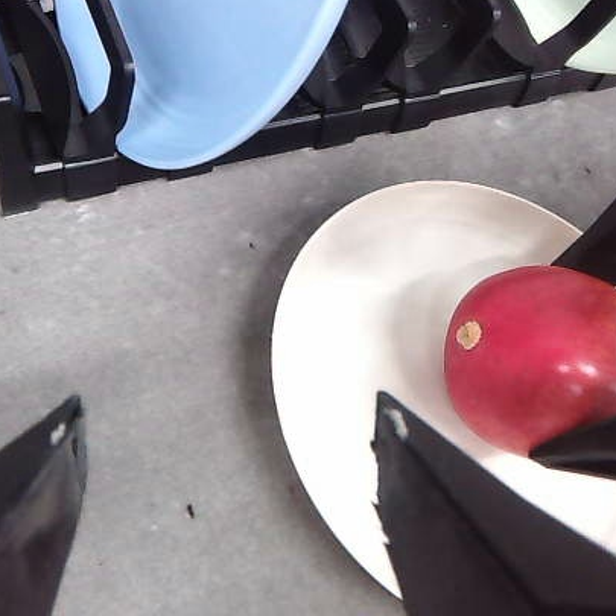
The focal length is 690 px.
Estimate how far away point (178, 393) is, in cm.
29.6
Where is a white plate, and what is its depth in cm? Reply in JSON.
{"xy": [374, 288], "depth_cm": 33.2}
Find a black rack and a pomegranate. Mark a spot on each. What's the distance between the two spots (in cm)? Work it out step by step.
Black rack: at (432, 44), depth ~ 41.5 cm
Pomegranate: at (551, 350), depth ~ 25.2 cm
Gap across the image ~ 15.9 cm
Depth gap = 41.5 - 25.2 = 16.3 cm
Distance = sqrt(gap across the image**2 + depth gap**2) = sqrt(15.9**2 + 16.3**2) = 22.8 cm
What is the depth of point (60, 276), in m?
0.31
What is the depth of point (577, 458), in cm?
24.0
